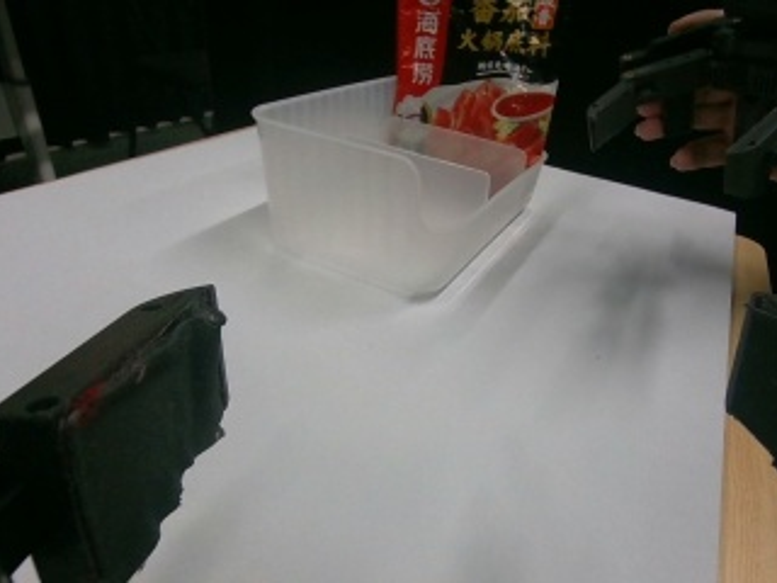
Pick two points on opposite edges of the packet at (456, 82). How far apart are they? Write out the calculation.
Physical span ≈ 13.7 cm
Edge pixels: (396, 82), (557, 82)
Span in pixels = 557 − 396 = 161 px
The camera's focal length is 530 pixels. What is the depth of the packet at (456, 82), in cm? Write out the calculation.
Depth = focal length × physical span / span in pixels = 530 × 13.7 / 161 = 45.1 cm
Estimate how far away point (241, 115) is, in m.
1.60
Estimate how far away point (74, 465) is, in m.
0.06
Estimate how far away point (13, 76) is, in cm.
145.7
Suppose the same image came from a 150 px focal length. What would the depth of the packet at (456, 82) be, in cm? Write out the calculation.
Depth = focal length × physical span / span in pixels = 150 × 13.7 / 161 = 12.8 cm
